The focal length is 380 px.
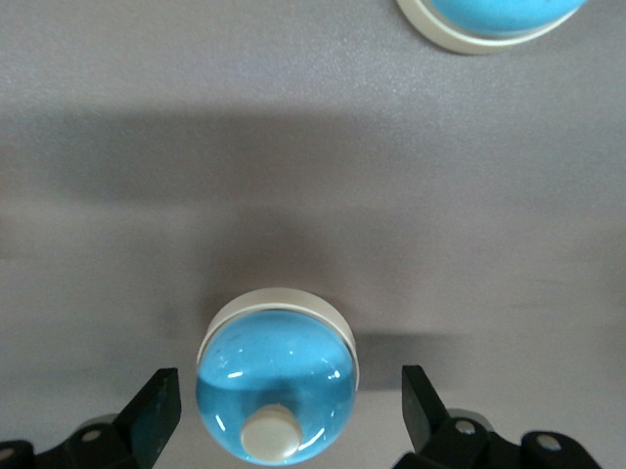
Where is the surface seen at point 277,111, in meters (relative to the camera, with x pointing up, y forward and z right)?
(0.042, 0.129, -0.013)

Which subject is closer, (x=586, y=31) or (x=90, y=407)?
(x=586, y=31)

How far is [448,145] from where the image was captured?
0.435ft

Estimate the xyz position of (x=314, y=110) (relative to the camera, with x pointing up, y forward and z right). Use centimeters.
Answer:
(4.3, 12.9, 0.0)

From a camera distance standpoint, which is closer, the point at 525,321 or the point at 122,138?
the point at 122,138

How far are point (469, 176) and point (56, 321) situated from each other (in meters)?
0.170

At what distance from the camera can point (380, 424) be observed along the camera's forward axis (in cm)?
16.9

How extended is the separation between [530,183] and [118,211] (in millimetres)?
151

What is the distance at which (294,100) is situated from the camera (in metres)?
0.127

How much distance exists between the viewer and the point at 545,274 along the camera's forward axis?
0.485 feet

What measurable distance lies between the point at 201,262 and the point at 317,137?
0.064 metres

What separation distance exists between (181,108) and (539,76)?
121 millimetres

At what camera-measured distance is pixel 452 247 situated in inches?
5.67

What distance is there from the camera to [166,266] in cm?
14.5

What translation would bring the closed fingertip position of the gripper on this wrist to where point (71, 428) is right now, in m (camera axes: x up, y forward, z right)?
(-0.026, 0.003, -0.097)

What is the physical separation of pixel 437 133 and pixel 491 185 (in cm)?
2.8

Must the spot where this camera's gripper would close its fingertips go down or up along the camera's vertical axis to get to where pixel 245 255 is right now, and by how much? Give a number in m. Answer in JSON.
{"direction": "up", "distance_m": 0.052}

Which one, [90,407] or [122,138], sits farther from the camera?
[90,407]

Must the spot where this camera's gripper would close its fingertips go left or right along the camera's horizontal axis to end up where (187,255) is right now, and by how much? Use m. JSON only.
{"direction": "left", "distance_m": 0.038}

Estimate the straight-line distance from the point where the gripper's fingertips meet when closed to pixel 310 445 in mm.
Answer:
39

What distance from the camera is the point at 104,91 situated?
0.126m

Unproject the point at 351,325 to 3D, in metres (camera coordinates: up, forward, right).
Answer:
(-0.037, 0.154, 0.015)

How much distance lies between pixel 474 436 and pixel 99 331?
14.1 cm

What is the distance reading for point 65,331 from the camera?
15.2 centimetres

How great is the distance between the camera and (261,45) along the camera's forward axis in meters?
0.122
